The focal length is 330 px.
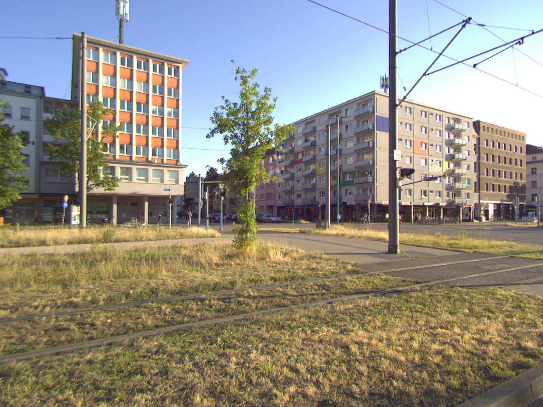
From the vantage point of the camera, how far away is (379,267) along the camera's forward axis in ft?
29.6

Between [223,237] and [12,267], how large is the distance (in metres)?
8.32

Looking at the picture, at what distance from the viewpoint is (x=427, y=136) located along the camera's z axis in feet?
208

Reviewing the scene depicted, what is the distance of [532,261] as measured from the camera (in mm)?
10274

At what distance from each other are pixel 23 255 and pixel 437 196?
6765 centimetres

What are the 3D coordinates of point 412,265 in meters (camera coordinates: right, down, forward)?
(3.88, 1.63, 9.33)

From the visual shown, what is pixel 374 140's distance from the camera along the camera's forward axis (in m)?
55.9

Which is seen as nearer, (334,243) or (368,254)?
(368,254)

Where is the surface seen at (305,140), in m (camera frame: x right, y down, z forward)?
(6.89, -12.51, 69.42)

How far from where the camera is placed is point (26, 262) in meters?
9.30

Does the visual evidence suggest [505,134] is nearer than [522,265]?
No

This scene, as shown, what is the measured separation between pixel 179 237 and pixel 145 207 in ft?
111

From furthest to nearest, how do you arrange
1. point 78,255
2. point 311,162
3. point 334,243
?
1. point 311,162
2. point 334,243
3. point 78,255

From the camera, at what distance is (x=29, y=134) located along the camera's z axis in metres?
43.3

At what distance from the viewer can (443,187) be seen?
65937 millimetres

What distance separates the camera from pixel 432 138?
64.3 m

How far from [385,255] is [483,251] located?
14.6 ft

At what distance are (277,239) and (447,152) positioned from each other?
63.4m

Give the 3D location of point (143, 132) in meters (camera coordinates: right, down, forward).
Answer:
(-17.52, -9.28, 44.93)

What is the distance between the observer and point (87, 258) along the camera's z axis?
31.0 feet

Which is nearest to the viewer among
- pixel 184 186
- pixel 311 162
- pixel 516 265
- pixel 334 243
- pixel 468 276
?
pixel 468 276

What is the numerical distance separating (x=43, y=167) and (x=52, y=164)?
1136mm

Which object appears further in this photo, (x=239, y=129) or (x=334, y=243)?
(x=334, y=243)
